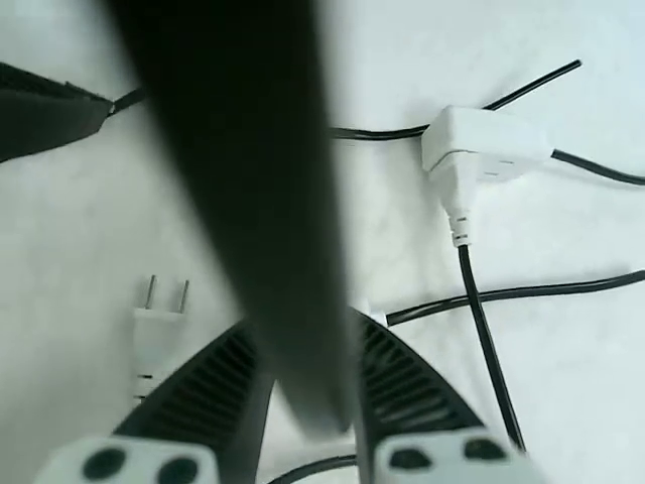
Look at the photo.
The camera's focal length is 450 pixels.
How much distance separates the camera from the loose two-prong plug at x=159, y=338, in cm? ~17.2 cm.
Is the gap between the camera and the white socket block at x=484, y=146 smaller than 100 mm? Nope.
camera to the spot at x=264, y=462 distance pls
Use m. ~0.168 m.
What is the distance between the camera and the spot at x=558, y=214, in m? ~0.214 m.
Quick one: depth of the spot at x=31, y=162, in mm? ~179 mm.
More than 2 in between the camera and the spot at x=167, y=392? Yep.
